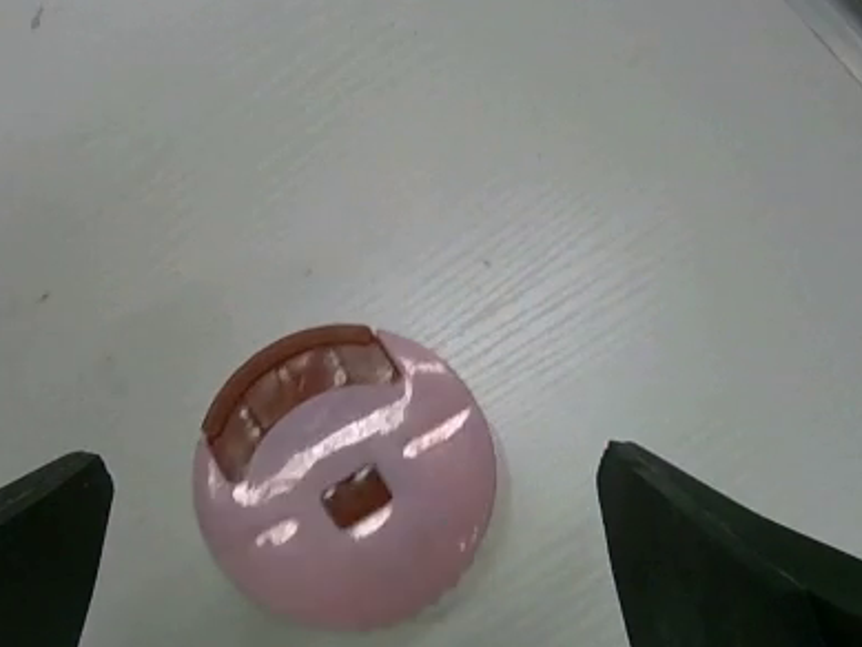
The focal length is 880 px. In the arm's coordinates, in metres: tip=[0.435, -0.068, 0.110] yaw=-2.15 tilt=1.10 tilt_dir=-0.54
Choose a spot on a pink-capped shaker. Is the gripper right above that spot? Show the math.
Pink-capped shaker: pixel (344, 515)
Going straight down, the gripper lands at: (351, 468)
Offset right in the picture ≈ 0.001 m
Offset up in the picture ≈ -0.009 m
Picture right, in the arm's axes = (cos(yaw), sin(yaw)) = (cos(-2.15), sin(-2.15)) = (-0.547, -0.837)
Picture up, in the arm's axes = (-sin(yaw), cos(yaw)) = (0.837, -0.547)
Move = offset right * picture right + offset up * picture up = 0.001 * (-0.547, -0.837) + (-0.009) * (0.837, -0.547) = (-0.008, 0.004) m
Goal = tip + move = (0.435, -0.068) + (-0.008, 0.004) = (0.427, -0.064) m
Distance to move = sqrt((-0.008)^2 + 0.004^2) = 0.009 m
Lined up (within 0.02 m)? 0.009 < 0.02, so yes
